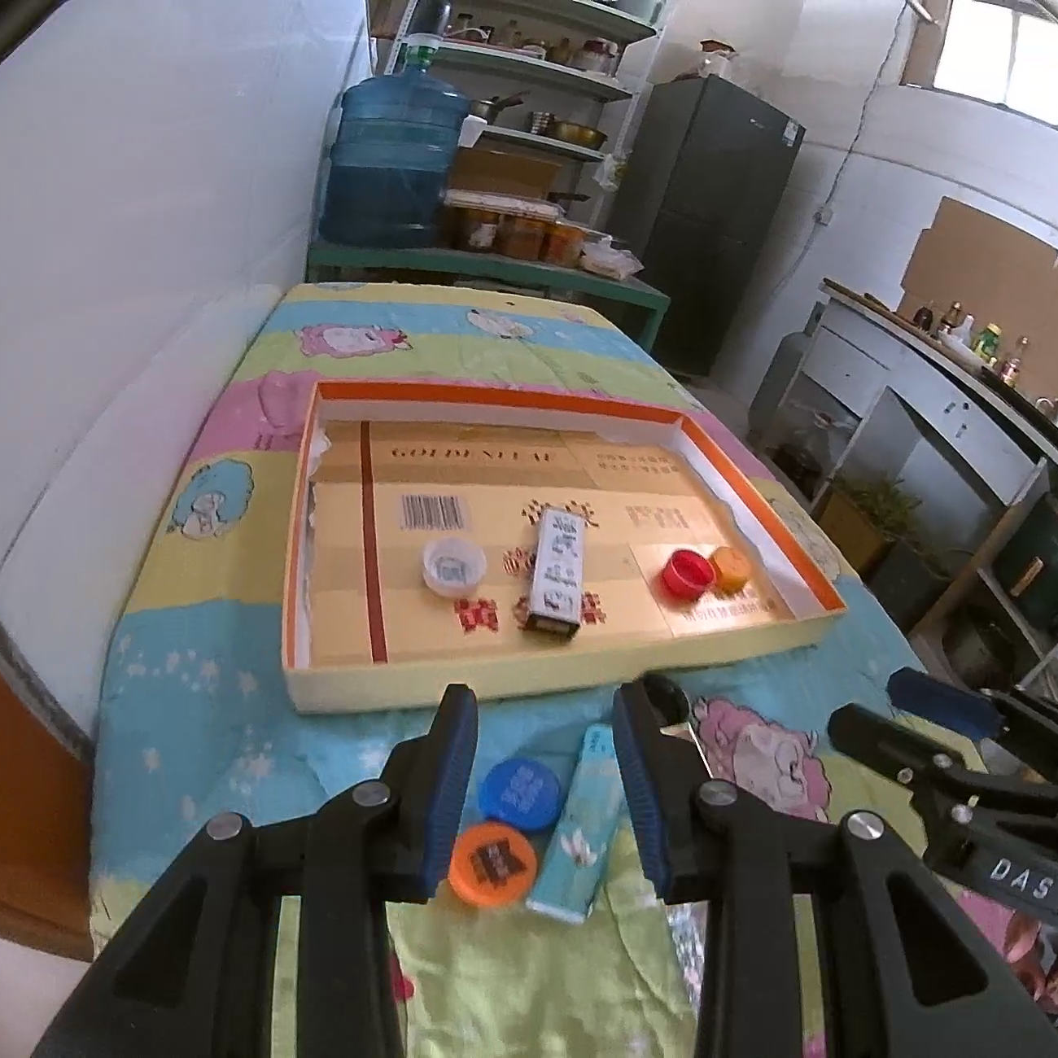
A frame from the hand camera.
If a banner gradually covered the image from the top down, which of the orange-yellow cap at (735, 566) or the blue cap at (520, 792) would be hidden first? The orange-yellow cap
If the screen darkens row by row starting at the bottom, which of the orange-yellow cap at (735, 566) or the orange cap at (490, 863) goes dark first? The orange cap
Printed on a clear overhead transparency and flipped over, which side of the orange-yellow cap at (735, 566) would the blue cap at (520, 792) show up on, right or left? Right
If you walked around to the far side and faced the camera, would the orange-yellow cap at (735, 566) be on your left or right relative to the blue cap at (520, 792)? Left
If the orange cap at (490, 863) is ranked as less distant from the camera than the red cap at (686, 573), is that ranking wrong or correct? Correct
